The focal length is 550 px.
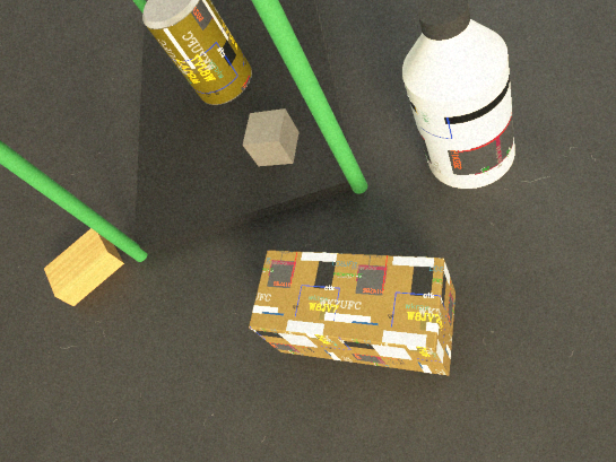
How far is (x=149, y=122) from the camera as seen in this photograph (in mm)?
624

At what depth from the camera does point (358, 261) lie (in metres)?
0.394

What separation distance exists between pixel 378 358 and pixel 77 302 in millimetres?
323

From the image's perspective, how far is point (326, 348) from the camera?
0.408m

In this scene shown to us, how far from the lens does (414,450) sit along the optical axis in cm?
39.0

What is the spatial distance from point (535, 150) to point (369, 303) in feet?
0.656

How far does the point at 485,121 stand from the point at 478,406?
19.4 centimetres

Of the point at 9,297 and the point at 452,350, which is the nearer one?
the point at 452,350

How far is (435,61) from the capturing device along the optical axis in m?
0.363

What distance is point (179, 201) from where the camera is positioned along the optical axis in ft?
1.806

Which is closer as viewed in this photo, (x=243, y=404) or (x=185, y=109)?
(x=243, y=404)

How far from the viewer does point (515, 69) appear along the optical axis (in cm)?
50.4

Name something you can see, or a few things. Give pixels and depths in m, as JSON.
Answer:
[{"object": "block", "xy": [83, 267], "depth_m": 0.535}, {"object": "can", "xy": [197, 41], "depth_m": 0.516}, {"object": "box", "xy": [357, 308], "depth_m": 0.379}]

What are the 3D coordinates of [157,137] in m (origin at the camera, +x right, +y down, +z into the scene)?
(-0.170, -0.106, 0.607)

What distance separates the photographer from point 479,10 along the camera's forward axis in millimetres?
549

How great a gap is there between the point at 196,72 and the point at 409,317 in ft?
1.100

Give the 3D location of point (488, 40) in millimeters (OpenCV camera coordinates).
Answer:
(116, -124, 365)
